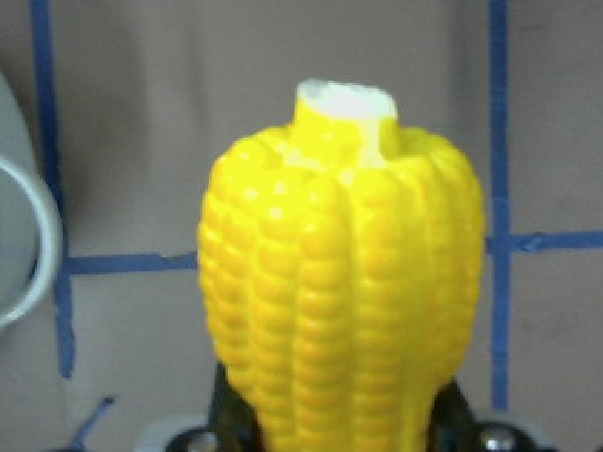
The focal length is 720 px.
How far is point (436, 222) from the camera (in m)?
0.11
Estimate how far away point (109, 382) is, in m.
0.40
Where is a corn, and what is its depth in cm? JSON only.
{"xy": [342, 229], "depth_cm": 10.9}
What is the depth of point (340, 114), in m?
0.11
